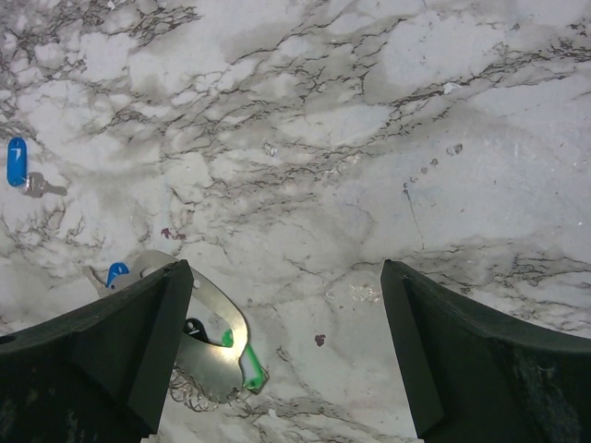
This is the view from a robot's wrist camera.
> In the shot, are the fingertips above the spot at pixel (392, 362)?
Yes.
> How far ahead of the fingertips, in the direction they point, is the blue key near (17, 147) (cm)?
The along-axis distance from the fingertips to the blue key near (17, 147) works out to 20.7cm.
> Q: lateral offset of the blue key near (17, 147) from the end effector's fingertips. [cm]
Centering the tool tip on the blue key near (17, 147) calls for a sideways translation of 27.2cm left.
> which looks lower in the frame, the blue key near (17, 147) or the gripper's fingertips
The gripper's fingertips are lower in the frame.
